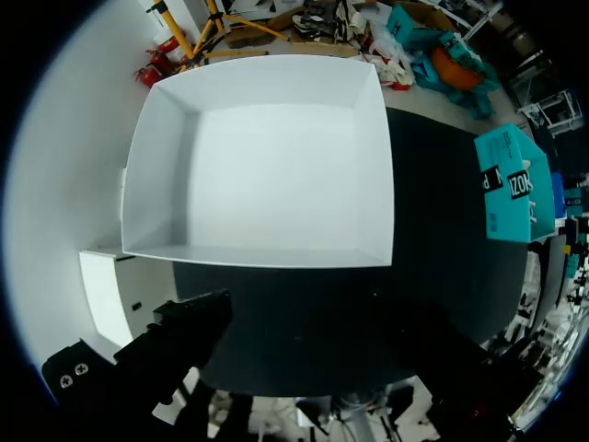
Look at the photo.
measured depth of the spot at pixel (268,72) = 24 centimetres
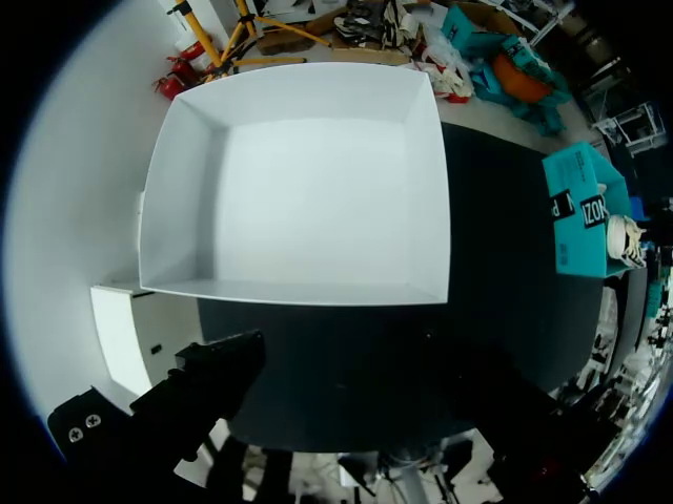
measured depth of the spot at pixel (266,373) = 35 centimetres
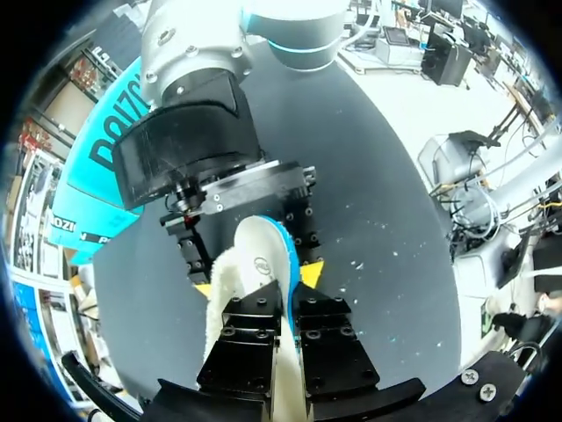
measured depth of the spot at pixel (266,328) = 7 centimetres
